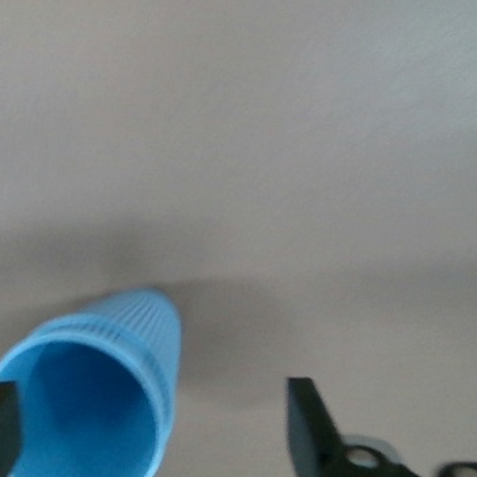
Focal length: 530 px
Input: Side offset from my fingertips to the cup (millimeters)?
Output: 36 mm to the left
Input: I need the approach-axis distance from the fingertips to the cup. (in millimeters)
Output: 85 mm
